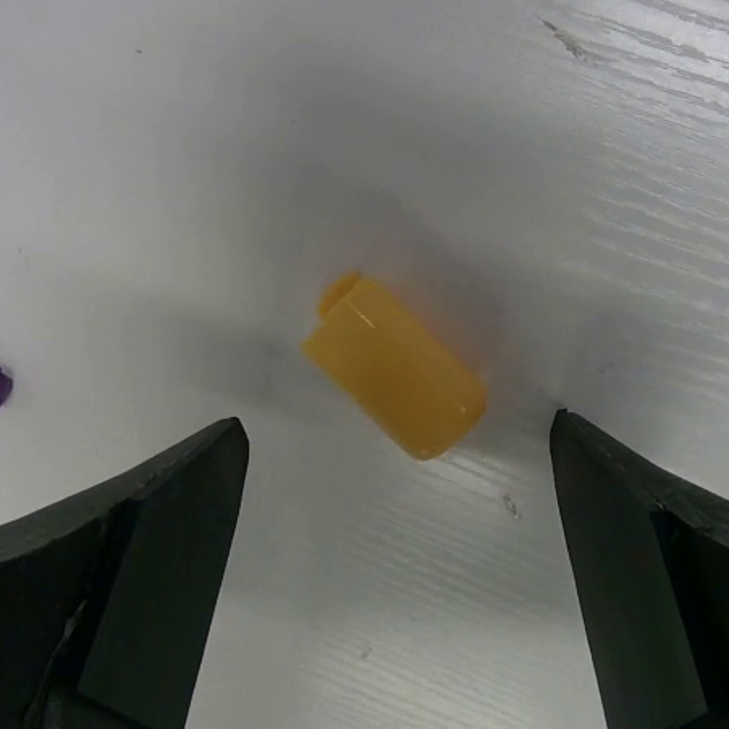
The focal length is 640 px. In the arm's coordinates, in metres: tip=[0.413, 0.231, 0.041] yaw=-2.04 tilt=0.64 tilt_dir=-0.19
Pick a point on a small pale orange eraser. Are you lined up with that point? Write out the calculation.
Small pale orange eraser: at (425, 398)
Where the gripper would land if lowered straight down: (398, 428)
Gap right in the image ≈ 0.007 m
Gap up in the image ≈ 0.008 m
Image right, in the arm's axes = (cos(yaw), sin(yaw)) = (cos(-2.04), sin(-2.04)) = (-0.452, -0.892)
Image up, in the arm's axes = (-sin(yaw), cos(yaw)) = (0.892, -0.452)
Move = gap right × image right + gap up × image up = 0.007 × (-0.452, -0.892) + 0.008 × (0.892, -0.452) = (0.004, -0.010) m
Target = tip + move = (0.413, 0.231) + (0.004, -0.010) = (0.417, 0.221) m
Distance to move = √(0.004² + (-0.010)²) = 0.011 m
Lined up (within 0.02 m)? 0.011 < 0.02, so yes
